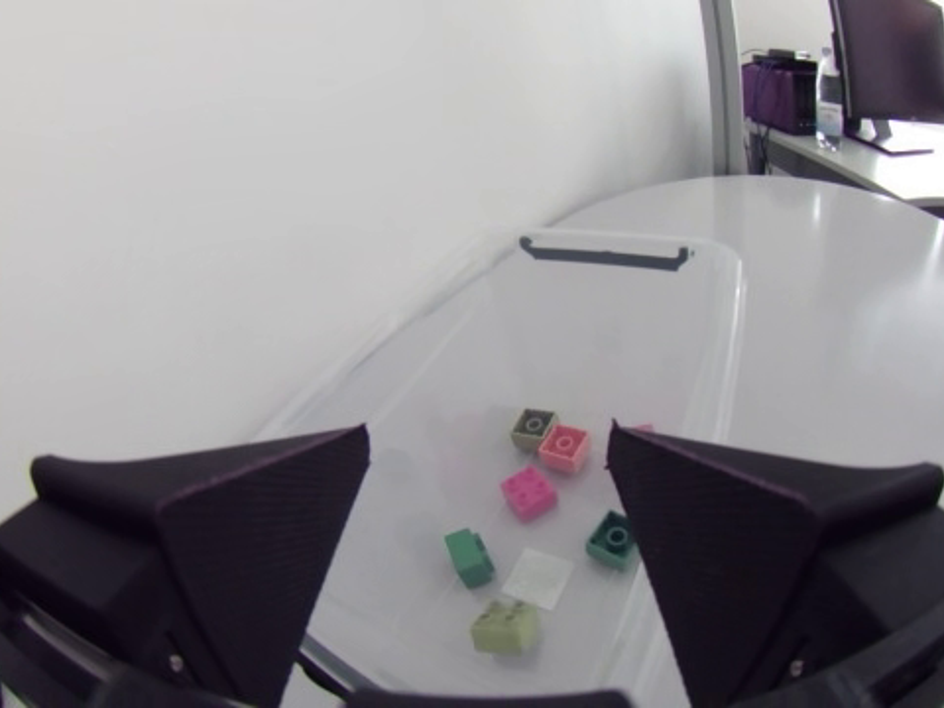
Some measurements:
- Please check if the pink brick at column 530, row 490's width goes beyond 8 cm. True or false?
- False.
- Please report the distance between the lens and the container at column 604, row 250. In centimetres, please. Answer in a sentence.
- The container at column 604, row 250 has a depth from the camera of 29.4 cm.
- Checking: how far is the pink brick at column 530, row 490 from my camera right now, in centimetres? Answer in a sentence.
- From the lens, the pink brick at column 530, row 490 is about 31.4 cm away.
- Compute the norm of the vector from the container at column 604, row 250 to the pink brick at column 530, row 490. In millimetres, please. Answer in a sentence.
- In the real scene, the container at column 604, row 250 and the pink brick at column 530, row 490 are separated by 182 mm, point to point.
